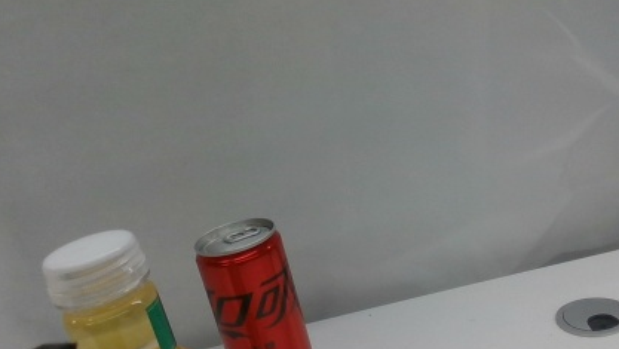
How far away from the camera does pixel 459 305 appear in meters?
0.590

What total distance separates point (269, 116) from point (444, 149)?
164mm

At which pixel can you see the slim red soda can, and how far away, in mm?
(263, 328), 427 mm

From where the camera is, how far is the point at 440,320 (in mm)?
572

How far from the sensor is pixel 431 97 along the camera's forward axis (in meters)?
0.603

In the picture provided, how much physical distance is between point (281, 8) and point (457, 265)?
29.4cm

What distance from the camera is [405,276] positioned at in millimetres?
644

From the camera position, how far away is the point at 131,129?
58.0 centimetres

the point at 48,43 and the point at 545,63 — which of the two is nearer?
the point at 48,43

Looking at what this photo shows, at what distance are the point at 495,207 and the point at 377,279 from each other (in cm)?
13.3

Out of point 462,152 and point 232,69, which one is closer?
point 232,69

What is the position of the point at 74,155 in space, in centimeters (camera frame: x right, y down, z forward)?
(-19.9, -1.6, 58.1)

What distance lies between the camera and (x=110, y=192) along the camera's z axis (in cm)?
59.3

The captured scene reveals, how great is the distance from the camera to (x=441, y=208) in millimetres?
631

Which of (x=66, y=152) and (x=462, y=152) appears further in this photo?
(x=462, y=152)

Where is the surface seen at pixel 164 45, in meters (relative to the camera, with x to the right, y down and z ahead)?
(-0.119, -0.106, 0.563)

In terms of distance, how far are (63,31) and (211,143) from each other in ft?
0.478

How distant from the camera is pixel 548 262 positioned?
0.664m
